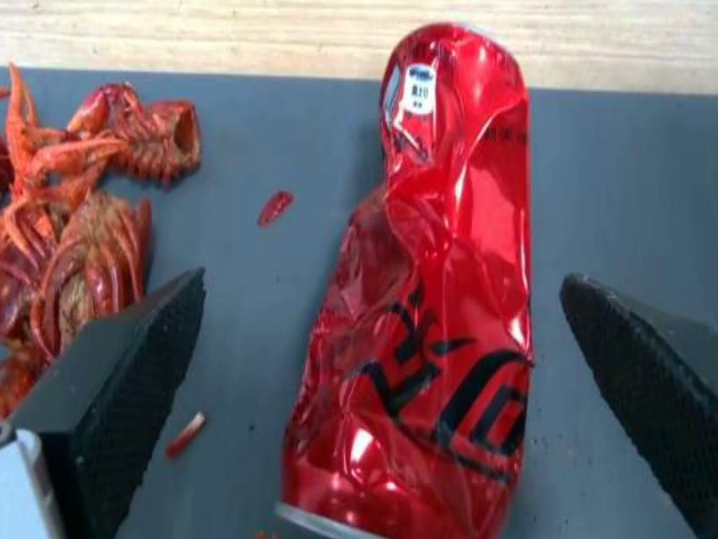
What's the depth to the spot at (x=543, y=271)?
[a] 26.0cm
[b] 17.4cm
[b] 17.4cm

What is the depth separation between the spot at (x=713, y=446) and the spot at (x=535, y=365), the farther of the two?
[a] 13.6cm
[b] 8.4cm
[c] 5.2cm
[b] 8.4cm

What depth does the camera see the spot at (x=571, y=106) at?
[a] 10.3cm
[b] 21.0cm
[b] 21.0cm

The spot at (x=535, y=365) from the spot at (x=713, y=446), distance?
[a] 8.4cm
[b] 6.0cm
[a] 8.4cm

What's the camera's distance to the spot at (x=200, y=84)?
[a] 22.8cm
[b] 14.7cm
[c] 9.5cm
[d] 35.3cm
[a] 22.8cm

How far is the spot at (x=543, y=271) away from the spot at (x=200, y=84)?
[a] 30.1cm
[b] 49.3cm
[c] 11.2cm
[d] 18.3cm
[d] 18.3cm

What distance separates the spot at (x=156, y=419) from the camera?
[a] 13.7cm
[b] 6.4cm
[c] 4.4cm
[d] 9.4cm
[d] 9.4cm

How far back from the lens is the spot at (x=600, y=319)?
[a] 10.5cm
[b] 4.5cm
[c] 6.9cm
[a] 10.5cm

